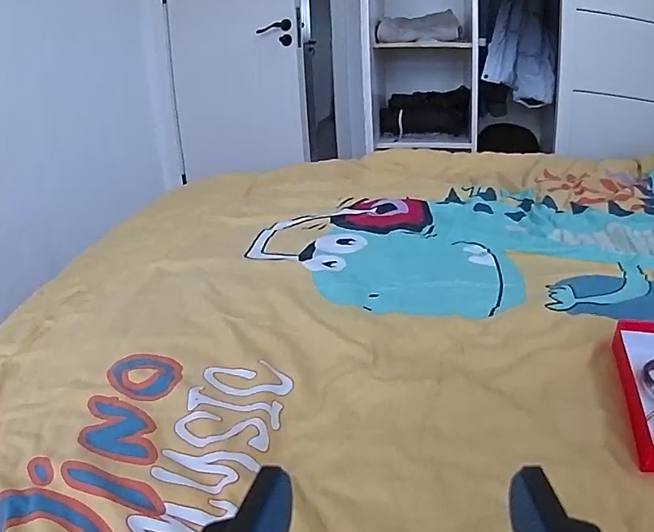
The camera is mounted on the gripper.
Is the separation between the spot at pixel <560, 86> and the camera under 0.6 m?
Answer:
no
Is the separation between the spot at pixel <254, 469> and the camera under 0.7 m?
Answer:
yes
Is the separation between the spot at pixel <430, 403> and the camera under 1 m?
Answer:
yes
Is the separation between the spot at pixel <245, 70> and the camera under 3 m?
Answer:
yes
